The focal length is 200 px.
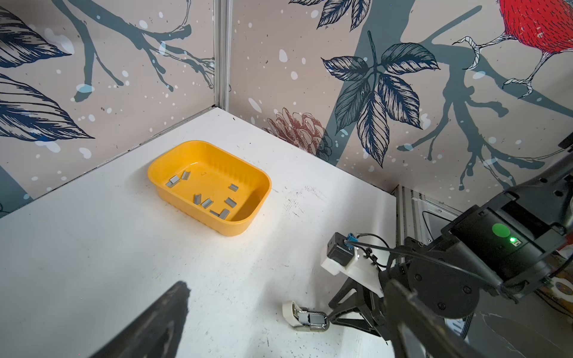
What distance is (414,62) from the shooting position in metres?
0.490

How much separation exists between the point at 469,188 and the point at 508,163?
0.106 meters

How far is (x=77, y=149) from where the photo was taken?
444 millimetres

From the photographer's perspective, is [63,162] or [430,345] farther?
[63,162]

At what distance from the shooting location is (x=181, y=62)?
1.944ft

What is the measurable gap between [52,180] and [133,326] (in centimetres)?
56.4

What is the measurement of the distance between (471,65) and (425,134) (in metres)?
0.174

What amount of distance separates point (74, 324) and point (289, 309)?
0.306 m

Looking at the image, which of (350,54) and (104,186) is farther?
(350,54)

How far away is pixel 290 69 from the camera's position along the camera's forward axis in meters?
0.627

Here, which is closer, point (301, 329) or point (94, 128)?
point (301, 329)

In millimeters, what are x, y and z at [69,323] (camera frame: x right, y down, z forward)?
(-302, 196, 282)

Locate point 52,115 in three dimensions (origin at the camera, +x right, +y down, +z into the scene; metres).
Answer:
(-0.448, -0.106, 0.386)

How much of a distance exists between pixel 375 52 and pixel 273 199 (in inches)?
17.09

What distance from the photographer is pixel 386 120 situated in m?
0.594

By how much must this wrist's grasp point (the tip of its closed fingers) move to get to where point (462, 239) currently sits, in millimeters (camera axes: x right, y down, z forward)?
(213, 22, 148)

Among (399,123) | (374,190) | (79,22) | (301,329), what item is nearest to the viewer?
(301,329)

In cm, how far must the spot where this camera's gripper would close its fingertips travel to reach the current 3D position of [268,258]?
33.9

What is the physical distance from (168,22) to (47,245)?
0.514 metres

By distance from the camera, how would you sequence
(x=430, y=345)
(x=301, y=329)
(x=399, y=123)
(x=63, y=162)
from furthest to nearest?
1. (x=399, y=123)
2. (x=63, y=162)
3. (x=301, y=329)
4. (x=430, y=345)

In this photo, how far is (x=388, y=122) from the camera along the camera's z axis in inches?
23.42

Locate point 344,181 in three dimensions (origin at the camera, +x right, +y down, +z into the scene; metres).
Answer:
(0.189, 0.022, 0.643)

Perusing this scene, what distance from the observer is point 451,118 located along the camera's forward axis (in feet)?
1.729

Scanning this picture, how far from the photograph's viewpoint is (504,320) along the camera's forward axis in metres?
0.435

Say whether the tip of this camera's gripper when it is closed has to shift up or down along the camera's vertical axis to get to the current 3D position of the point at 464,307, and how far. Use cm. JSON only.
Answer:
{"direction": "down", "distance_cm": 6.5}

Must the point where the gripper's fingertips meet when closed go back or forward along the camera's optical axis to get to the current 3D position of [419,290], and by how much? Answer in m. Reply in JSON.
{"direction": "forward", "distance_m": 0.113}

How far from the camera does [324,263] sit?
11.61 inches
